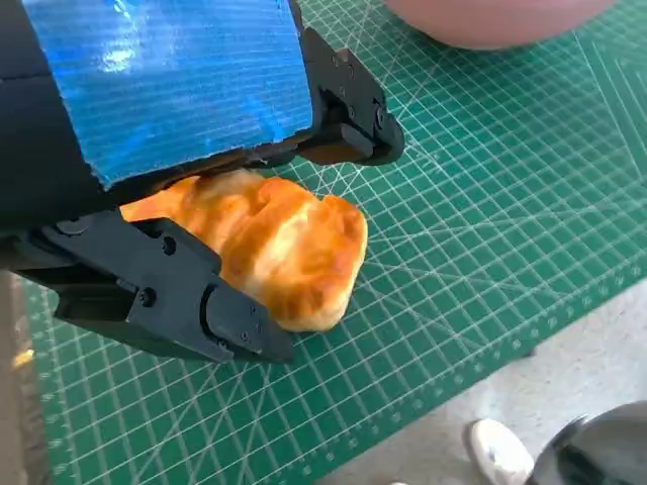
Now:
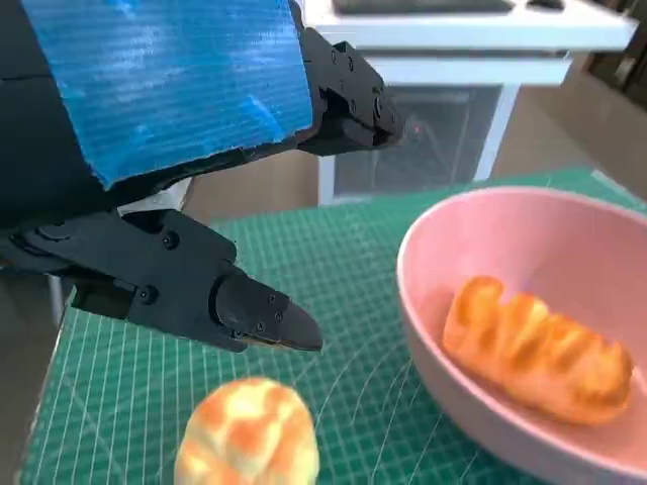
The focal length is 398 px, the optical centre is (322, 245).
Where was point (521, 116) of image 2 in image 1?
out of view
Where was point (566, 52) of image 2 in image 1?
out of view
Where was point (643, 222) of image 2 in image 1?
out of view
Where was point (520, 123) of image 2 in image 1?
out of view
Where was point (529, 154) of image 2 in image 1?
out of view
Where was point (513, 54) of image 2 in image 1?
out of view
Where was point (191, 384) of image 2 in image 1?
hidden
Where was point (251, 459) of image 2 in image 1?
hidden
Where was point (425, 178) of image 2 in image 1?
out of view
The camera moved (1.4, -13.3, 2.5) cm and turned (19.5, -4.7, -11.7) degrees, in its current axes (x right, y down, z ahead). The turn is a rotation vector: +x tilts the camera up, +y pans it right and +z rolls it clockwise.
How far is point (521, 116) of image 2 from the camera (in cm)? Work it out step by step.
Match in image 1: out of view, so can't triangulate
Estimated depth: about 234.7 cm
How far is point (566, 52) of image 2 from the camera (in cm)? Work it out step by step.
Match in image 1: out of view, so can't triangulate
Estimated depth: about 93.9 cm
